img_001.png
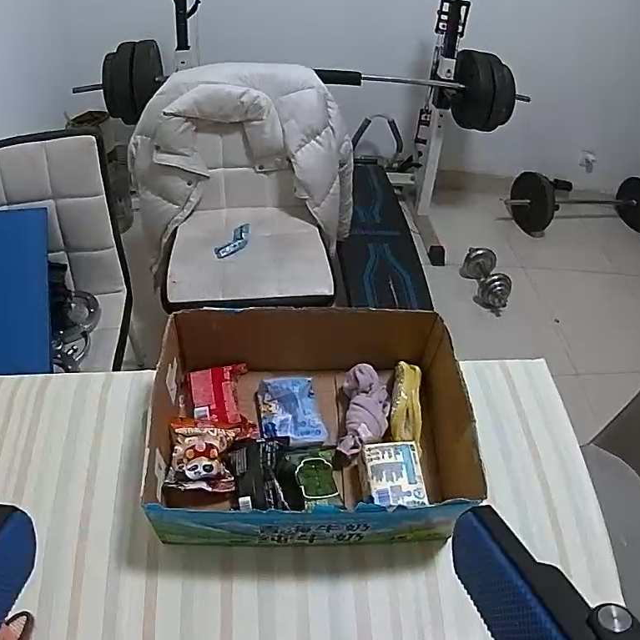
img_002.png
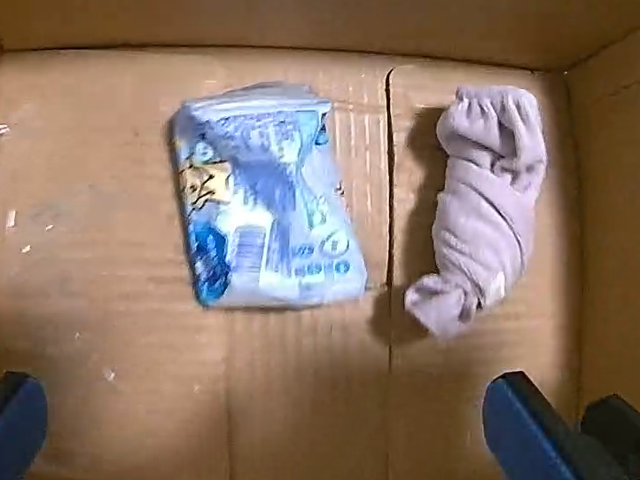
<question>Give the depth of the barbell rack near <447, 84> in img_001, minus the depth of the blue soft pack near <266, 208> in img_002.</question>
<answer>1308 millimeters</answer>
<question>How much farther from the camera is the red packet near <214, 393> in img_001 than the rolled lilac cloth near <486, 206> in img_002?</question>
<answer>376 millimeters</answer>
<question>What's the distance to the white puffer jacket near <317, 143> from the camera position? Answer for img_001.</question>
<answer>1235 millimeters</answer>
